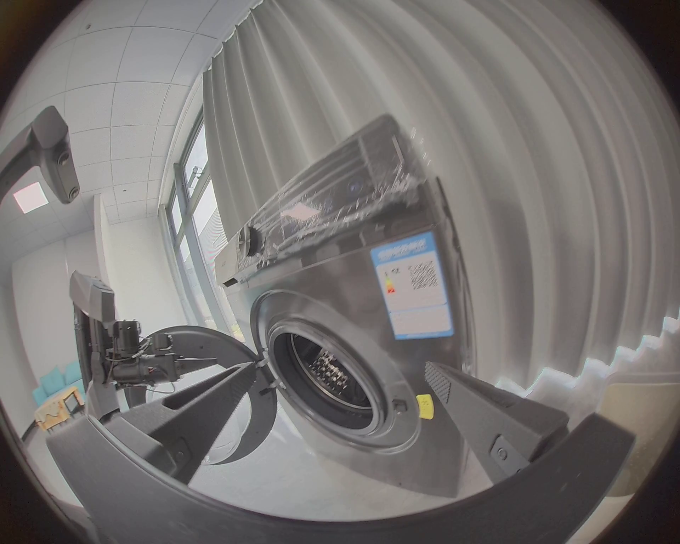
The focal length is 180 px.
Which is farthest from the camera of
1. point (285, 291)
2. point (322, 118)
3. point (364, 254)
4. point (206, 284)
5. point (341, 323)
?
point (206, 284)

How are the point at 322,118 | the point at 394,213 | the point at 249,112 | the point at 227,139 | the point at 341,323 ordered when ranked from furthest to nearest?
1. the point at 227,139
2. the point at 249,112
3. the point at 322,118
4. the point at 341,323
5. the point at 394,213

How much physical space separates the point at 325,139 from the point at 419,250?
2.416 feet

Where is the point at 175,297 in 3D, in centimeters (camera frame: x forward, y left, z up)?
(280.4, 317.5, -50.6)

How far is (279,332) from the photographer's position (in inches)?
14.50

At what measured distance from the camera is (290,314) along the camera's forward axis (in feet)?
1.08

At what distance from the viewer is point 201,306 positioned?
2.89m

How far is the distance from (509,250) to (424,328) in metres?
0.52

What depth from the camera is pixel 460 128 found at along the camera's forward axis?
1.365ft

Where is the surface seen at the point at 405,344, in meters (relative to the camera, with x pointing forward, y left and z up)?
(0.203, -0.078, -0.087)

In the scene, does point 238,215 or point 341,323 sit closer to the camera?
point 341,323

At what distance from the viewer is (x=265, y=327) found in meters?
0.42

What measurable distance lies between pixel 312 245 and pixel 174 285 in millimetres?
4098

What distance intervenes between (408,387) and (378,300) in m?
0.14

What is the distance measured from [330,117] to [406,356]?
87.1 centimetres

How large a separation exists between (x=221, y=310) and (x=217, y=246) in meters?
0.93

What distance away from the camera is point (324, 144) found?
2.187 ft

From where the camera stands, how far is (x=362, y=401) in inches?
17.32

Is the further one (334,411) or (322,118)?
(322,118)

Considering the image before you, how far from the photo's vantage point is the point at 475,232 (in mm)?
475

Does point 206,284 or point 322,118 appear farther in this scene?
point 206,284

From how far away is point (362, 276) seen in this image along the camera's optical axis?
21.0 cm

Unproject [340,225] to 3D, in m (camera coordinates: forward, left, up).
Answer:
(0.198, -0.001, 0.051)
